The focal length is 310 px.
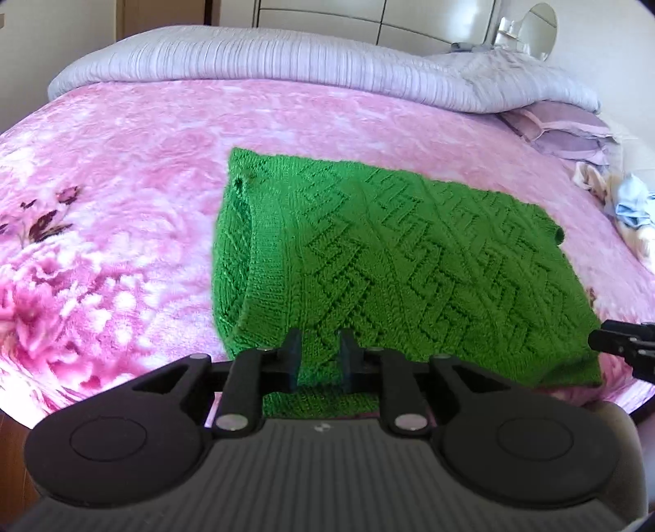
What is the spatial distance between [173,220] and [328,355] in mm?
197

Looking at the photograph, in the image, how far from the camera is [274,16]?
156.0cm

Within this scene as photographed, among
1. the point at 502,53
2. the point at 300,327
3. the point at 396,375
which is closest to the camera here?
the point at 396,375

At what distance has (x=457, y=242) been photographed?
10.07 inches

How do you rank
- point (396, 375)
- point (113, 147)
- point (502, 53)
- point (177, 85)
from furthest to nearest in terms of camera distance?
point (502, 53) > point (177, 85) > point (113, 147) > point (396, 375)

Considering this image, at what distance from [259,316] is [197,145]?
0.332 meters

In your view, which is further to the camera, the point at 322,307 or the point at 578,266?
the point at 578,266

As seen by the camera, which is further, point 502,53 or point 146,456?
point 502,53

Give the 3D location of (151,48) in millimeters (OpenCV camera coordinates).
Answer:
(-494, -626, 628)

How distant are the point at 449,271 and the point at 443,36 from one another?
2285 millimetres

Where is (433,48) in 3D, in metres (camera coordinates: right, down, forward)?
(0.810, -1.547, 1.707)

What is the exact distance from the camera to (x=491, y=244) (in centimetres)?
27.0

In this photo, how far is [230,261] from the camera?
218 millimetres

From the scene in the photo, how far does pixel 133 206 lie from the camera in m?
0.274

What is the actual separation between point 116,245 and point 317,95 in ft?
1.963

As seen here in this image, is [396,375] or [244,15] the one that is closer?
[396,375]

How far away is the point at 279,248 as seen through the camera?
222 mm

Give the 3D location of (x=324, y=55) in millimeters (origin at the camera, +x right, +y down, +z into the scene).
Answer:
(9, -562, 693)

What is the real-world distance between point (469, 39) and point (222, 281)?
246.7 cm

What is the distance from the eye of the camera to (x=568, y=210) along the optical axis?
0.470 m

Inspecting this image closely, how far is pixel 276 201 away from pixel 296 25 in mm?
2068

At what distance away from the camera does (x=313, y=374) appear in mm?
157

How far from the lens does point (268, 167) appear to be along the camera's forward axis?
298 millimetres
